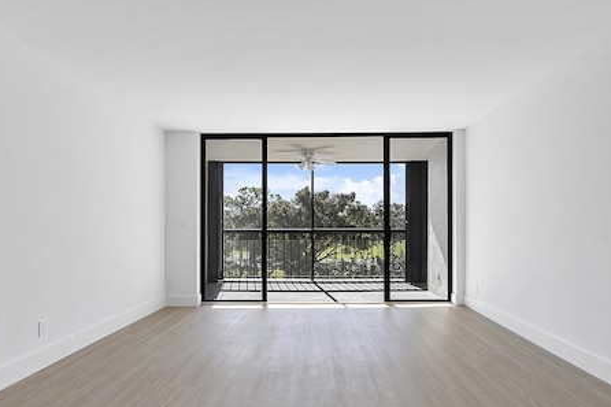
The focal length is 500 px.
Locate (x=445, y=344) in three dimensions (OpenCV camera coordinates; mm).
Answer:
(1265, 1272, 4409)

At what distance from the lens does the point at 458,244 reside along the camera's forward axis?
21.6ft

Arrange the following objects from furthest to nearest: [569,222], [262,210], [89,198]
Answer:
[262,210], [89,198], [569,222]

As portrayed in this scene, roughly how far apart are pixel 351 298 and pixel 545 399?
14.4 ft

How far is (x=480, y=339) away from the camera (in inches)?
182

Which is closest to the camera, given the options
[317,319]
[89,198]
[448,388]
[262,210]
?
[448,388]

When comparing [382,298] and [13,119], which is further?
[382,298]

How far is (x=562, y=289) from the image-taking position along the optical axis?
396cm

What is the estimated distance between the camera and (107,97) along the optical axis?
16.3ft

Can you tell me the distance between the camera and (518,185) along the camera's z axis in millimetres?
4894

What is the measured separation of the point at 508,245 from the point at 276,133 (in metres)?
3.27

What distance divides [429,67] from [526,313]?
2479 millimetres

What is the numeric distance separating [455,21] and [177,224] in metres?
4.60

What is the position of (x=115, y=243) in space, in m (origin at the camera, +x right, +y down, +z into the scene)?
(-1.95, 0.41, 5.12)

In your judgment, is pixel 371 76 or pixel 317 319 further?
pixel 317 319

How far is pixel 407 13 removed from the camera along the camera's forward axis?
9.91 feet

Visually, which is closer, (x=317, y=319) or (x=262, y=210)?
(x=317, y=319)

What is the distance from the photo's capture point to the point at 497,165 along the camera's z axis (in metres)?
5.48

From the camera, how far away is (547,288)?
423cm

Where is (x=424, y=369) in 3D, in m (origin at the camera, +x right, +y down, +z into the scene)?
(0.89, 1.24, 3.66)

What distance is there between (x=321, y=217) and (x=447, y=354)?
14.8 feet

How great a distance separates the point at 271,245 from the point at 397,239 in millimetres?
2270

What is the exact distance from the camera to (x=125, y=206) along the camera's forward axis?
17.7 feet
